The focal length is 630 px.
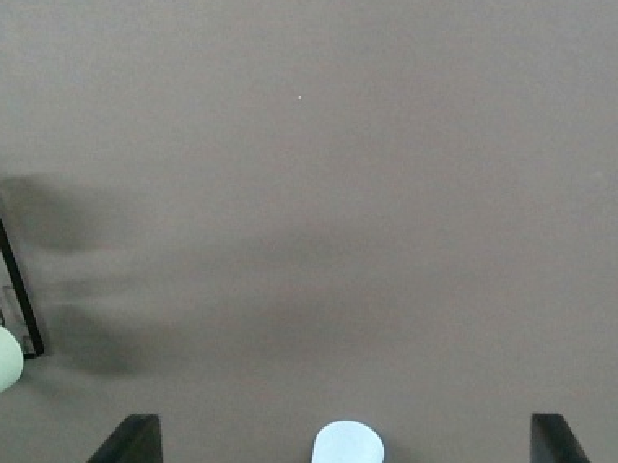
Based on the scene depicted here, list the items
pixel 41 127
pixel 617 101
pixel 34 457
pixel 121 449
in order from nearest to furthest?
pixel 121 449 → pixel 617 101 → pixel 41 127 → pixel 34 457

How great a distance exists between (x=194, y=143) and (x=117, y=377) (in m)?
0.278

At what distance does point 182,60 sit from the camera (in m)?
0.584

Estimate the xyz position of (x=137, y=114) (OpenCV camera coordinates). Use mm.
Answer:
(-160, -111, 609)

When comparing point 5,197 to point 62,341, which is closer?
point 5,197

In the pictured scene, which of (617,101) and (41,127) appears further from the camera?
(41,127)

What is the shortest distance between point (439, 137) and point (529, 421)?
1.025 ft

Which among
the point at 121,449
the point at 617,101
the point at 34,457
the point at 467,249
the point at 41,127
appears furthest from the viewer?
the point at 34,457

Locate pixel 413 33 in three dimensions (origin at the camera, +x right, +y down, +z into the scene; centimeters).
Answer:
(9.2, -17.3, 53.8)

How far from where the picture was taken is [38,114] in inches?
24.69

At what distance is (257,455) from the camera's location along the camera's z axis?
707mm

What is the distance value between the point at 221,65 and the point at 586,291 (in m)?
0.403

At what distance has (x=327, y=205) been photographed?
1.974 feet

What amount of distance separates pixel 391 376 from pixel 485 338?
10.5 cm

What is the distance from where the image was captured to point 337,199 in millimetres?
598

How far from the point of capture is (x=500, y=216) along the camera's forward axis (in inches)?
22.61

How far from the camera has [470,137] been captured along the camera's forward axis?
21.91 inches

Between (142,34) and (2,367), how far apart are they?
12.98 inches

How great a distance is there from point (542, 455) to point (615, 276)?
1.636ft

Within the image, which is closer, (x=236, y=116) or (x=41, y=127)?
(x=236, y=116)

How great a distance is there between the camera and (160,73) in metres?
0.592

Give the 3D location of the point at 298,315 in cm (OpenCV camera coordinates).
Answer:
(-0.9, 8.5, 64.5)

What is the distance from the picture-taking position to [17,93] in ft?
2.047
